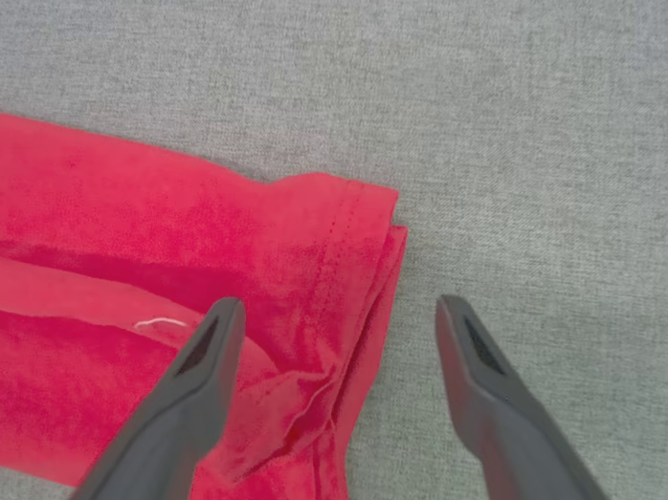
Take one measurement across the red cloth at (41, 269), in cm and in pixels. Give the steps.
Real span ≈ 12.4 cm
Endpoints: (4, 465), (68, 129)
Apparent span = sqrt((68 - 4)^2 + (465 - 129)^2) = 342 px
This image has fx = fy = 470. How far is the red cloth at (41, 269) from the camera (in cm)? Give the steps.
Depth = focal length * real span / apparent span = 470 * 12.4 / 342 = 17.0 cm
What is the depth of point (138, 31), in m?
0.199
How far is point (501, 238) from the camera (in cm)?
16.6
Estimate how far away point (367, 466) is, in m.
0.161
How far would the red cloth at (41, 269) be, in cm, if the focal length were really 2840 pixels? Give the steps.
Depth = focal length * real span / apparent span = 2840 * 12.4 / 342 = 103.0 cm
